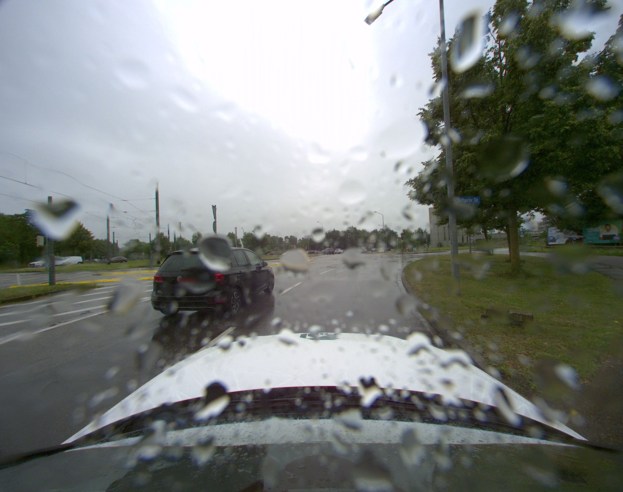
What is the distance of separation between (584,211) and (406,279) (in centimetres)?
3676

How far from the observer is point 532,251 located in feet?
96.3

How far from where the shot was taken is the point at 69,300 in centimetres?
714

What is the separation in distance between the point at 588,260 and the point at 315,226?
28.5 meters

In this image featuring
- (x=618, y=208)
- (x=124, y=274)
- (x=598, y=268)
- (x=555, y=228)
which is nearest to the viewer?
(x=598, y=268)

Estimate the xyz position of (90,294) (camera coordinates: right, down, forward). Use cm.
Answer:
(-803, 176, 832)

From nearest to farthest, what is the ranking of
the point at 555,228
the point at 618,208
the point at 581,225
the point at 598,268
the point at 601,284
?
the point at 601,284 < the point at 598,268 < the point at 618,208 < the point at 581,225 < the point at 555,228

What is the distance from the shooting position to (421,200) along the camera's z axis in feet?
41.7

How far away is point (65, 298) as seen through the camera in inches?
294

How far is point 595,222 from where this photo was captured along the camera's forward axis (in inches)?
1093

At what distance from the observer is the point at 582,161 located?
22.7 ft

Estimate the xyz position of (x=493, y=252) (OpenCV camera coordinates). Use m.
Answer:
(18.86, 0.83, 24.80)

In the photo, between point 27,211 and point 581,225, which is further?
point 27,211

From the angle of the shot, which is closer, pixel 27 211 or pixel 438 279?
pixel 438 279

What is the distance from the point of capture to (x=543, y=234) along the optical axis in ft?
116

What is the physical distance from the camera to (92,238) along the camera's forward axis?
60.0m

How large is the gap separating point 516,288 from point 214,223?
41.5 feet

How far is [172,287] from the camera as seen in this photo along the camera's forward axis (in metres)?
4.49

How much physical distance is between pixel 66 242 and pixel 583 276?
84221 millimetres

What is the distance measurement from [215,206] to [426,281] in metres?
10.5

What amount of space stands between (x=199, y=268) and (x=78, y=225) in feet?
255

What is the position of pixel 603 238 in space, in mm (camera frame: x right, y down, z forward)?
(34825, -718, 28253)

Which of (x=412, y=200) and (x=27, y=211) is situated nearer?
(x=412, y=200)
